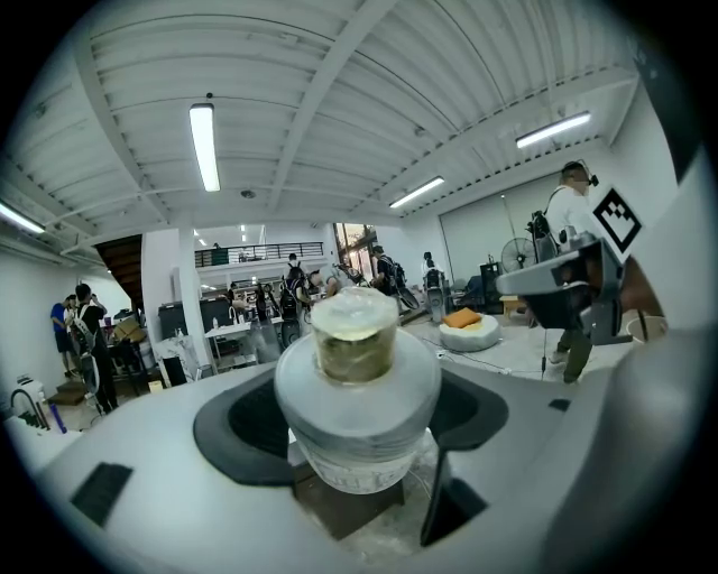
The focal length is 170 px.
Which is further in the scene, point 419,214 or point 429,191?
point 419,214

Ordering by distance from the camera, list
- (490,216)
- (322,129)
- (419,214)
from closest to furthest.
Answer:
(322,129), (490,216), (419,214)

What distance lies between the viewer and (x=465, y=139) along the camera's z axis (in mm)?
1618

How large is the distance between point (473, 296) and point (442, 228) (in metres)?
2.129

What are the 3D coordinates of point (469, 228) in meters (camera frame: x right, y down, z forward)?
(2.814, -1.368, 3.678)

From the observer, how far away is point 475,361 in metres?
1.633

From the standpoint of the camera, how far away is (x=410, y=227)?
189.36 inches

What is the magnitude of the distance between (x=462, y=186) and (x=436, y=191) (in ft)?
2.114

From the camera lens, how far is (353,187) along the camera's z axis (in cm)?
283.5

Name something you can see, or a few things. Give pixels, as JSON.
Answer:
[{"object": "bottle", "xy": [357, 394]}]

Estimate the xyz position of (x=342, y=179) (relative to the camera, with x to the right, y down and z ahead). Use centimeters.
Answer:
(-23.3, -168.4, 251.5)

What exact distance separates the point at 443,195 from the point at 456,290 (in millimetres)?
2449

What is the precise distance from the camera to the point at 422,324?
3378 millimetres

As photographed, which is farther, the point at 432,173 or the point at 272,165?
the point at 432,173

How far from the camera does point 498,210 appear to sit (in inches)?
119.56

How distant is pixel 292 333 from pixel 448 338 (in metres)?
2.178

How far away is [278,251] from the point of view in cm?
683.9

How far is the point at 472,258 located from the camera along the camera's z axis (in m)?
3.754
